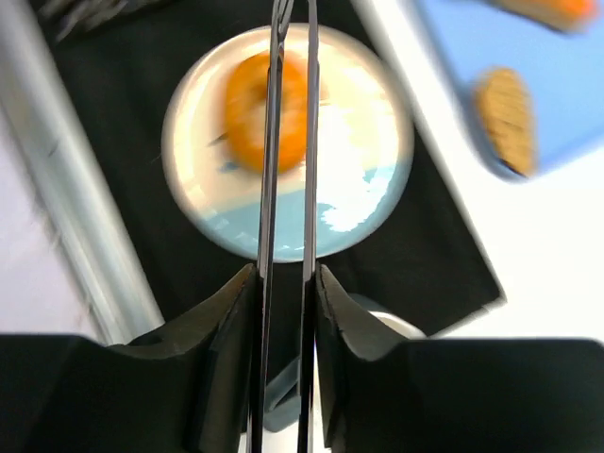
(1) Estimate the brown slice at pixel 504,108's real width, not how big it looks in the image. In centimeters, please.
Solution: 4.6 cm
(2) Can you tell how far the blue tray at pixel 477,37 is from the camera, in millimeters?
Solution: 357 mm
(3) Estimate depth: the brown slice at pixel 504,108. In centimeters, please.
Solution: 33.0 cm
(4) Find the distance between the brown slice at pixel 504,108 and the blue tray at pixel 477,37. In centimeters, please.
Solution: 8.4 cm
